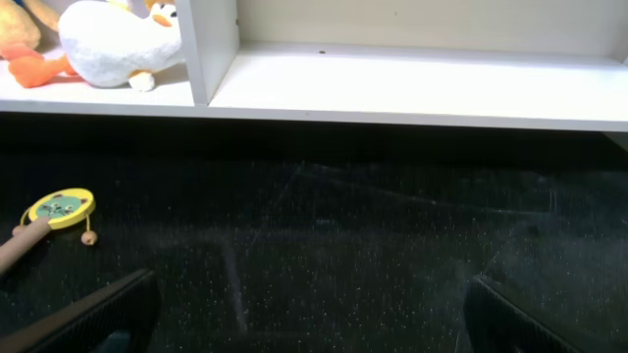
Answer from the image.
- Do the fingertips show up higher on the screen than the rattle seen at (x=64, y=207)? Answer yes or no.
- No.
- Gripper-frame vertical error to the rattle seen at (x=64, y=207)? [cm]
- Move 8.8cm down.
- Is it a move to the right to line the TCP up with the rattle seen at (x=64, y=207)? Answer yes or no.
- no
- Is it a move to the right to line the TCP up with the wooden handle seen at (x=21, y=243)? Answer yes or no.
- no
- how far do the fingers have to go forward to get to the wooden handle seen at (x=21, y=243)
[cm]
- The wooden handle seen at (x=21, y=243) is 12.3cm ahead.
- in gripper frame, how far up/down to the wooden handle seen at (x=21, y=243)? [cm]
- It's 9.3cm down.
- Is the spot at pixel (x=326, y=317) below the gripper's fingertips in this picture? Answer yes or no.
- Yes.
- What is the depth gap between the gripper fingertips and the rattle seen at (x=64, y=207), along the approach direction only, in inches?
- About 6.6in along the axis.
